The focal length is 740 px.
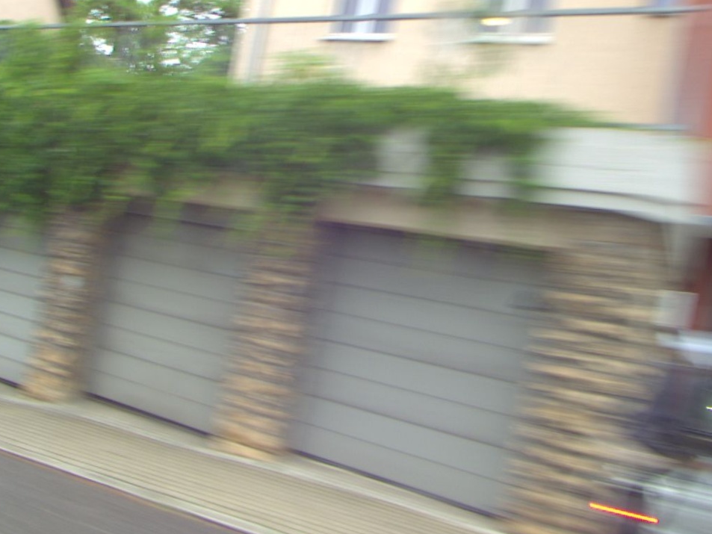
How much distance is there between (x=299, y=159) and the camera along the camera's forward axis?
264 inches

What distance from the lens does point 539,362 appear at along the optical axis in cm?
604

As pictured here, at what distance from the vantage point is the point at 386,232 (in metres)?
6.80

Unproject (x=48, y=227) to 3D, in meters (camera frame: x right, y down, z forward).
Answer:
(-3.81, -0.47, 9.05)

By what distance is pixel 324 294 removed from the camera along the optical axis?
7.06 metres

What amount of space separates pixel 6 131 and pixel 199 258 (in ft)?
9.55

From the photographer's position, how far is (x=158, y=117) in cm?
753

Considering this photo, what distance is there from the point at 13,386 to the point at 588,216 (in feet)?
23.5

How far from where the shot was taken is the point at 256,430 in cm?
681

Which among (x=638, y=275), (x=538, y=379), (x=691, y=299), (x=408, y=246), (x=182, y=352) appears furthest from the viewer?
(x=691, y=299)

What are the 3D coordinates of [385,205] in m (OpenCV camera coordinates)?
(0.26, -0.52, 6.59)

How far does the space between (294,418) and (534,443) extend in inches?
94.8

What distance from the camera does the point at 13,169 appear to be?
8.44m

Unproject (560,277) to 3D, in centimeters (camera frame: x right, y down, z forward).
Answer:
(155, 8, 569)

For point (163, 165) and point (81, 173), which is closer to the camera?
point (163, 165)

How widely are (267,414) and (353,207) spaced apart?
6.56 feet

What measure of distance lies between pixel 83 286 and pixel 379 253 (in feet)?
11.8

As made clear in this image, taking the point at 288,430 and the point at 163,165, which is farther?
the point at 163,165

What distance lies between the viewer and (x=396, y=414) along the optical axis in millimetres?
6562

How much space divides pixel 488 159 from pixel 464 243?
2.53 ft

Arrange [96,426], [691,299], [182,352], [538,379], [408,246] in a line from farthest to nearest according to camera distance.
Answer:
[691,299] > [182,352] > [96,426] > [408,246] > [538,379]

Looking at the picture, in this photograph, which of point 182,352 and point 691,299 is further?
point 691,299

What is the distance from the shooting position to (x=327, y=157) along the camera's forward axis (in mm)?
6492
